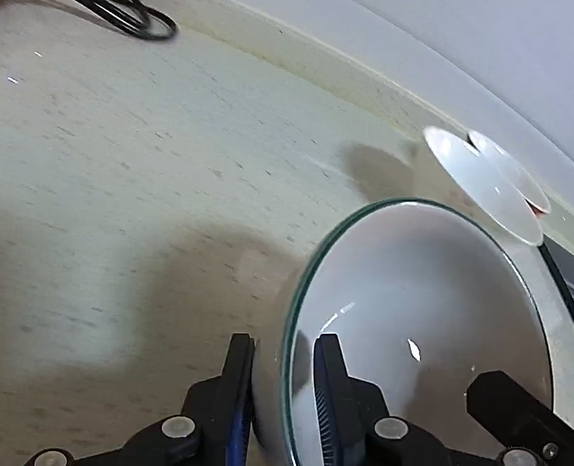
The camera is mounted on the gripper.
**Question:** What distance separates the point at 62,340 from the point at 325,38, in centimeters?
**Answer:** 36.4 cm

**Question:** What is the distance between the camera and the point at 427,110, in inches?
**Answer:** 16.7 in

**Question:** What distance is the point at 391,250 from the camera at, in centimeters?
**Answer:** 13.9 cm

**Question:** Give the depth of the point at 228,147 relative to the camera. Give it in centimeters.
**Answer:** 25.3 cm

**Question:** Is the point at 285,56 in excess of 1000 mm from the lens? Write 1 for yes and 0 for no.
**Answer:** 0

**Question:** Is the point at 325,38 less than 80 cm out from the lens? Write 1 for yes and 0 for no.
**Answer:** 1

